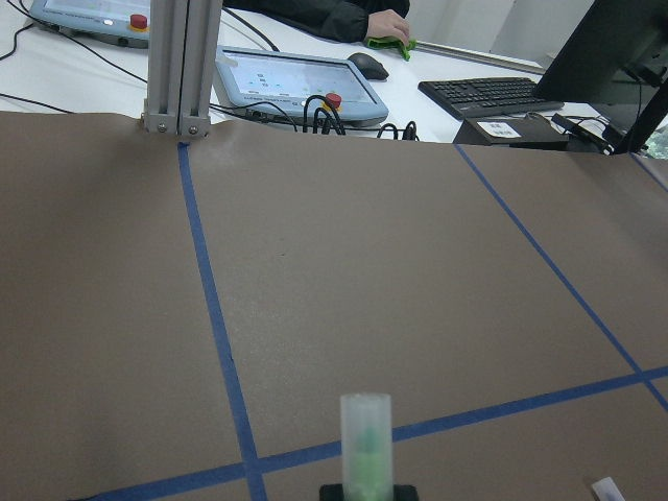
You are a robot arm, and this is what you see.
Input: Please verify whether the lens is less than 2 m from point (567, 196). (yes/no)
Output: Yes.
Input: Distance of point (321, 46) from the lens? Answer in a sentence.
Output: The camera is 1.136 m from point (321, 46).
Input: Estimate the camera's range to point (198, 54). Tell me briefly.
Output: Somewhere near 0.481 m.
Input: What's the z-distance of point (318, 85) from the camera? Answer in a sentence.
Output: Its depth is about 0.913 m.
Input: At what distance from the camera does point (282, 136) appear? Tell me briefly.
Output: Estimated at 0.602 m.
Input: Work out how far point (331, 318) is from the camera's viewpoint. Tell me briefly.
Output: Depth: 0.417 m.
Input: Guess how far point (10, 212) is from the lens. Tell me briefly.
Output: 0.399 m or so.
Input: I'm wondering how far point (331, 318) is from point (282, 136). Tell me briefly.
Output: Around 0.281 m, point to point.
